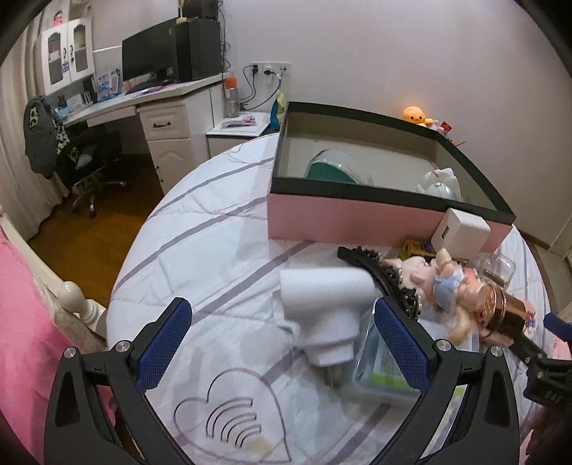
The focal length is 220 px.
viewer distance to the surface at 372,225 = 17 cm
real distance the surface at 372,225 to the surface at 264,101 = 134 cm
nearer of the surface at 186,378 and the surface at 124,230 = the surface at 186,378
